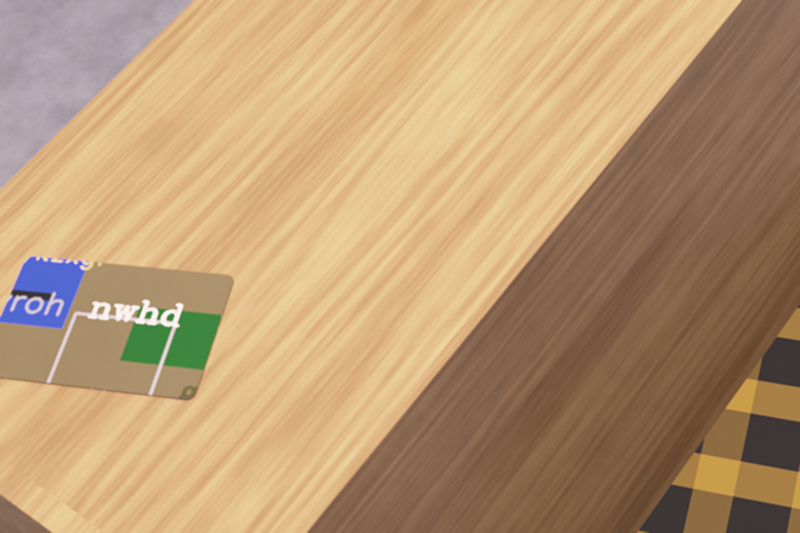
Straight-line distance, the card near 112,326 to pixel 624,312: 22 cm.
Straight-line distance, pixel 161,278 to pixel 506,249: 13 cm.
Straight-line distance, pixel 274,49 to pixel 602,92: 14 cm.
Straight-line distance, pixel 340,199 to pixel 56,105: 156 cm.
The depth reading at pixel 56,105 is 209 cm.
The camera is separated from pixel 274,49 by 66 cm.
